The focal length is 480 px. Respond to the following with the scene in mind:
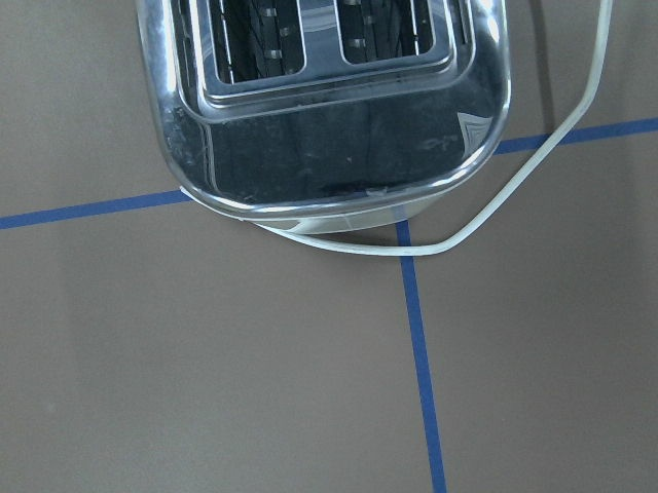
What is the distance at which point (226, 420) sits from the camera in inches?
15.06

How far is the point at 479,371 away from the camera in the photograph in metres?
0.368

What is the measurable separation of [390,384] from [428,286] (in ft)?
0.271

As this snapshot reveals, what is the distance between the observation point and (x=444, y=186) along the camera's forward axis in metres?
0.196

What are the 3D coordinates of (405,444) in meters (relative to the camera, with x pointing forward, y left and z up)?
(0.371, -0.060, -0.153)

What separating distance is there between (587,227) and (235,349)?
11.39 inches

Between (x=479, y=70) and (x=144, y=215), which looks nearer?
(x=479, y=70)

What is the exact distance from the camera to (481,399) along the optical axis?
0.368 m

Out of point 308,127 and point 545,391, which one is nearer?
point 308,127

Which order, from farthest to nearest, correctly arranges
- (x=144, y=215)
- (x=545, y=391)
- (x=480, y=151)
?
1. (x=144, y=215)
2. (x=545, y=391)
3. (x=480, y=151)

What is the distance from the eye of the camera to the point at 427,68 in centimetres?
19.3

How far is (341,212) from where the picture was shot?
201 mm

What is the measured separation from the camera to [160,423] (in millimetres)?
387

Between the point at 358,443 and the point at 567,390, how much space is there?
165mm

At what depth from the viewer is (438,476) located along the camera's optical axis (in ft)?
1.212

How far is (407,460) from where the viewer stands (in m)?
0.371

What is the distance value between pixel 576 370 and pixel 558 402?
2.8 cm

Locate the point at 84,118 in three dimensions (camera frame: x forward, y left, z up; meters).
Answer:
(0.395, 0.202, 0.108)

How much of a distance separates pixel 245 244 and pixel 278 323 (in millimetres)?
68

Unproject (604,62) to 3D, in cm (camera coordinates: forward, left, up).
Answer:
(36.4, -21.1, 14.3)

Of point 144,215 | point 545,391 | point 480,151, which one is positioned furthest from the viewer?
point 144,215

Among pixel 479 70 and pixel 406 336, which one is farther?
pixel 406 336

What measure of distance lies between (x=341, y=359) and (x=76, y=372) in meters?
0.219
